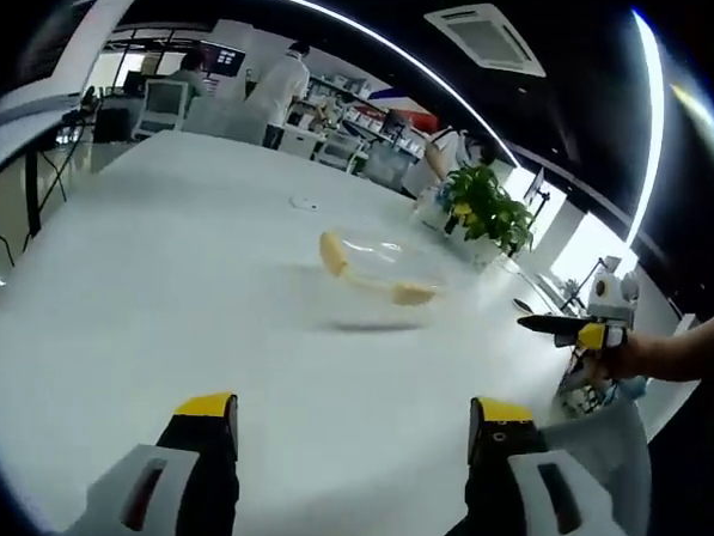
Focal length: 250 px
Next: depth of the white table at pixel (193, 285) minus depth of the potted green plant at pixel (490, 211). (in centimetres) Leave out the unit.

-51.3

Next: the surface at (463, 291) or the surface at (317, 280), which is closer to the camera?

surface at (317, 280)

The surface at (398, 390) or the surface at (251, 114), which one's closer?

surface at (398, 390)

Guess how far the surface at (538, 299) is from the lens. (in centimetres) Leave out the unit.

106.0

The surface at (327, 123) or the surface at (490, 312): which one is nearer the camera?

surface at (490, 312)

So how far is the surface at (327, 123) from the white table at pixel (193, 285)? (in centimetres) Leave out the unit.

484.9

